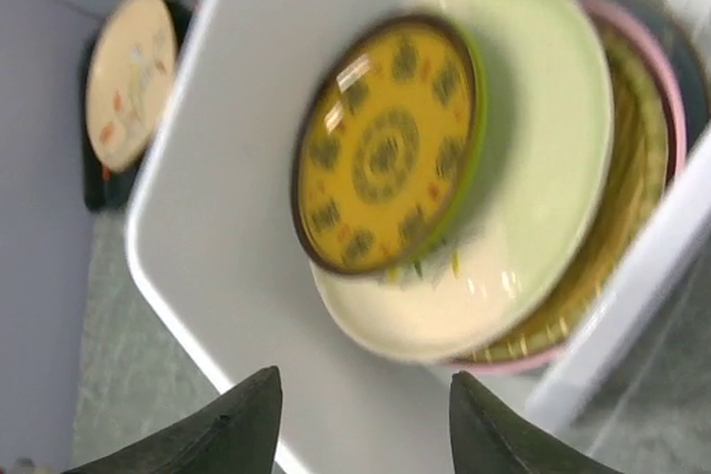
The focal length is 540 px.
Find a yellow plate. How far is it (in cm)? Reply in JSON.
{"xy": [393, 124], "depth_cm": 31.0}
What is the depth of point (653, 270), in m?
0.152
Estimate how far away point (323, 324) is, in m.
0.363
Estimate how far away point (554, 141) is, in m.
0.246
